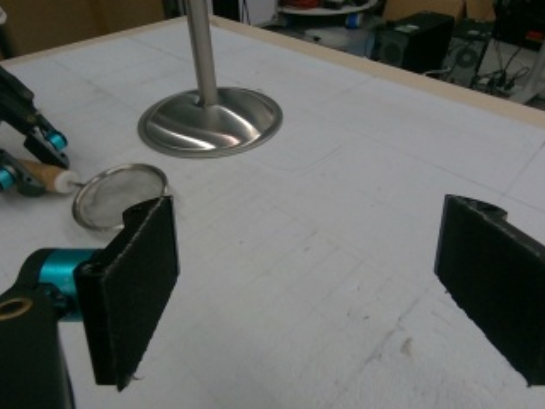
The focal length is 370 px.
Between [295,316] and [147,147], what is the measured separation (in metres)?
0.224

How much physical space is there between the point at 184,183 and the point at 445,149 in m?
0.232

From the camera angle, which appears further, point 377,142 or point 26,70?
point 26,70

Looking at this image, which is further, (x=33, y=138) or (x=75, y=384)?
(x=33, y=138)

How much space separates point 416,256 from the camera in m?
0.238

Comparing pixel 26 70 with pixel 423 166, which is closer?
pixel 423 166

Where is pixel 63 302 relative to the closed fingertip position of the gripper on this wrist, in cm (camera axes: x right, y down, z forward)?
(-4.8, 1.0, -4.2)

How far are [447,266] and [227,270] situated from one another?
6.20 inches

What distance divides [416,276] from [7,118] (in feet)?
1.058

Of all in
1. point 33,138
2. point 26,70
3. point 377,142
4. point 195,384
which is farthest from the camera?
point 26,70

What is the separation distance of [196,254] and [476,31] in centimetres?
181.6

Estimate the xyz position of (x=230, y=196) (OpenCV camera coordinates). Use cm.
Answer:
(-3.3, -0.6, 28.9)

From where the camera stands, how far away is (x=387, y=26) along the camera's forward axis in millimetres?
1639

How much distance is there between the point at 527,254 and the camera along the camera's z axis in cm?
7.1

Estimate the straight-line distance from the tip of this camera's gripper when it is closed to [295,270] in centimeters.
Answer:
12.5

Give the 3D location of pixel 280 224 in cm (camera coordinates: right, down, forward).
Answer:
(0.5, 1.4, 26.5)

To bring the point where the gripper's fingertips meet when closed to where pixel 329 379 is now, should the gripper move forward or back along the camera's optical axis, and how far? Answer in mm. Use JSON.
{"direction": "forward", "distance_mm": 68}

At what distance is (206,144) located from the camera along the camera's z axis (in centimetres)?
33.9

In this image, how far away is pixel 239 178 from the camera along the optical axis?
0.307 meters

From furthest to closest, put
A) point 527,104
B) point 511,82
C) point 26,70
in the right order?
1. point 511,82
2. point 527,104
3. point 26,70

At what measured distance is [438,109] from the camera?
0.390 m

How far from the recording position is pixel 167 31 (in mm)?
620

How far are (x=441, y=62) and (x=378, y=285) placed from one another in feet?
6.185

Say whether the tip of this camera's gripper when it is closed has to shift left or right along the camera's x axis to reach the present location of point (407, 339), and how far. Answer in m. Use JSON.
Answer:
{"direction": "right", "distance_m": 0.064}

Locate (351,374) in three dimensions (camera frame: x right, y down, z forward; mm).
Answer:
(39, 84, 182)

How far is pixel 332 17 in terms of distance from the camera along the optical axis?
2.942 meters

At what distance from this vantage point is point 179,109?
15.21 inches
